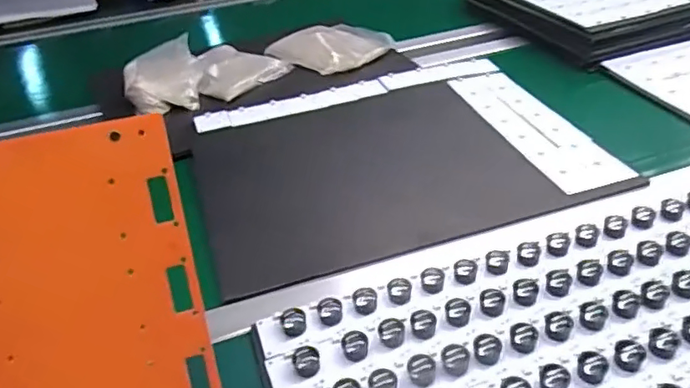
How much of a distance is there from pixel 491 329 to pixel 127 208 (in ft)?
1.024

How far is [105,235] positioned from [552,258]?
0.405 m

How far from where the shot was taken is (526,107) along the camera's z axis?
2.630 ft

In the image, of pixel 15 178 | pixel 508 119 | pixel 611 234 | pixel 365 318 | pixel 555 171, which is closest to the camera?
pixel 15 178

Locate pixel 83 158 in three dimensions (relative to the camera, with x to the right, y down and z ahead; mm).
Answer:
(-170, -23, 374)

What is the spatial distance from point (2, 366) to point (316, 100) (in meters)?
0.577

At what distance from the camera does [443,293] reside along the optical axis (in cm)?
53.8

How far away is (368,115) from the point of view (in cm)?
82.4

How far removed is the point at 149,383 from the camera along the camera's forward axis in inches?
14.68

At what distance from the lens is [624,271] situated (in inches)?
21.16

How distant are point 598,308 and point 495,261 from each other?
101 mm

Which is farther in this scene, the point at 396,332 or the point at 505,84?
the point at 505,84

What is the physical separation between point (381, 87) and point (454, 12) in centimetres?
76.8

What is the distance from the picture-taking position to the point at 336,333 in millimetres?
503

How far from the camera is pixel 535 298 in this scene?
51.4cm

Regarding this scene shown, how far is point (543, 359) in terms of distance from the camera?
46.8 cm

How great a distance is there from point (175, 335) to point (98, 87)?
1223 mm

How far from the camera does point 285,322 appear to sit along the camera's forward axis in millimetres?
504

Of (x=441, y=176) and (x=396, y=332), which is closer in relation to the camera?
(x=396, y=332)

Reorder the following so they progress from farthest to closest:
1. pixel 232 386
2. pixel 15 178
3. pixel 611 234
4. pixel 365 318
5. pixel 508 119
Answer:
pixel 508 119
pixel 611 234
pixel 365 318
pixel 232 386
pixel 15 178

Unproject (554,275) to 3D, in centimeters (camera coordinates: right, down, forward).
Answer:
(19.0, 7.4, 52.1)

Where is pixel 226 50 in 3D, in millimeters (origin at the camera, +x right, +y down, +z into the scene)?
(-204, -247, 991)

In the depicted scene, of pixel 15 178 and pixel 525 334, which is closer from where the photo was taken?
pixel 15 178
